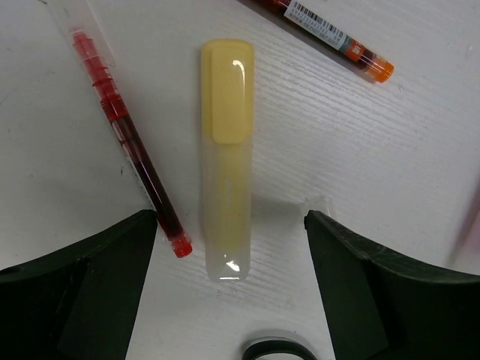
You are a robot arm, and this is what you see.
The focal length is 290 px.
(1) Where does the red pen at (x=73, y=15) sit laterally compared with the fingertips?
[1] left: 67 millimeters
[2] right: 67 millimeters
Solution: 1
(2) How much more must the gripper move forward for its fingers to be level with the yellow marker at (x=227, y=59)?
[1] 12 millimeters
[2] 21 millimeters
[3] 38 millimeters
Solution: 3
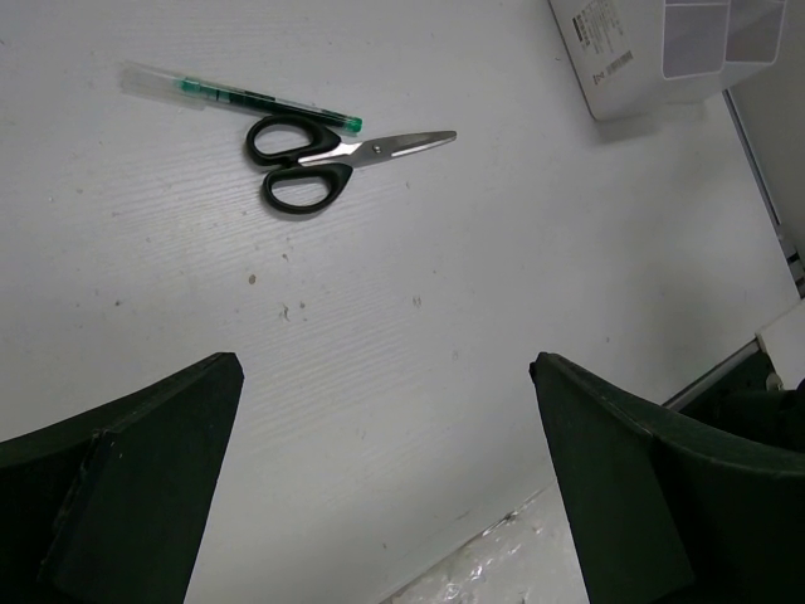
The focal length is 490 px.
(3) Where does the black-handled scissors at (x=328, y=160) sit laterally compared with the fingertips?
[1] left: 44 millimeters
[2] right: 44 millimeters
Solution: 1
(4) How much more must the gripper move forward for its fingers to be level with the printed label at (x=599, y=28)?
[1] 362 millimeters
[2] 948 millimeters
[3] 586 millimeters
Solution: 1
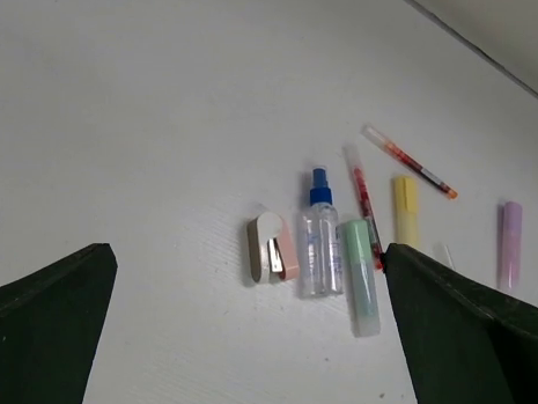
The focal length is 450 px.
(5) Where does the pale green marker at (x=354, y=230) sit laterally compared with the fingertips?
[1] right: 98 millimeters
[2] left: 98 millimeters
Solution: 1
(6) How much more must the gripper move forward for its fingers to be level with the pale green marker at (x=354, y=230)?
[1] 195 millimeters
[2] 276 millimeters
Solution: 1
